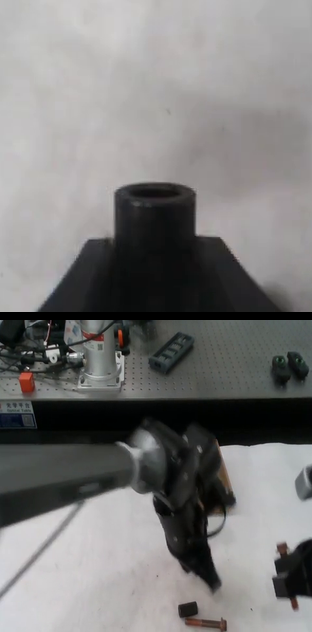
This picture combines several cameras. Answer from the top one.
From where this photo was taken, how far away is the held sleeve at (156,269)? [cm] It's about 11 cm away.
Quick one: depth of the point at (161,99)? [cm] It's 21 cm away.
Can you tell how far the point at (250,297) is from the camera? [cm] It's 9 cm away.
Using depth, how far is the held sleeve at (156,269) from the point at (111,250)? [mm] Around 11 mm.
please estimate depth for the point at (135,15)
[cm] I'd say 21 cm.
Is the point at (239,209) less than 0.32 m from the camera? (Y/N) Y
